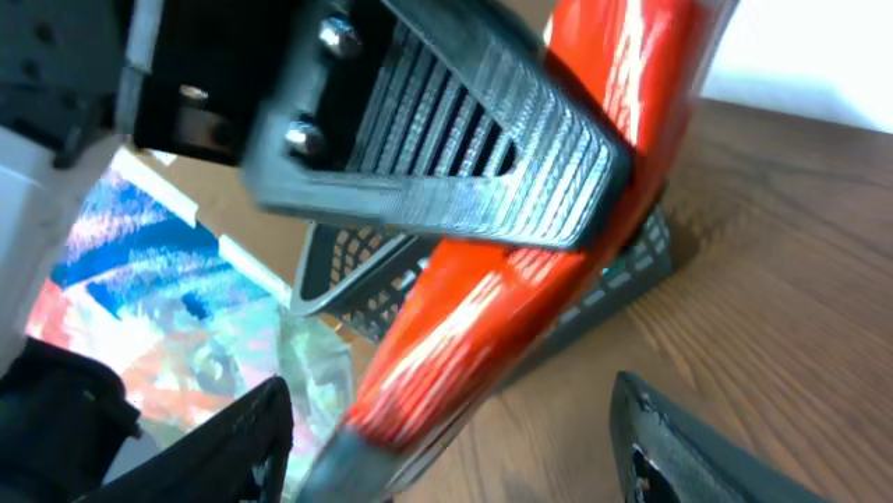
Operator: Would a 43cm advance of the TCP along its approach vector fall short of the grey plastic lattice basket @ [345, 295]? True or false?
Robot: False
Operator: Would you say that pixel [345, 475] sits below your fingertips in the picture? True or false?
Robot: True
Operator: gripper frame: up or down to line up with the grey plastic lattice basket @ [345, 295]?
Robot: down
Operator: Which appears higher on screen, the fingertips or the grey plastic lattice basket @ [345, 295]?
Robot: The grey plastic lattice basket @ [345, 295]
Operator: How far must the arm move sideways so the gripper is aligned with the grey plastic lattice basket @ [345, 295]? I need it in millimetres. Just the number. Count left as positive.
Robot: 101
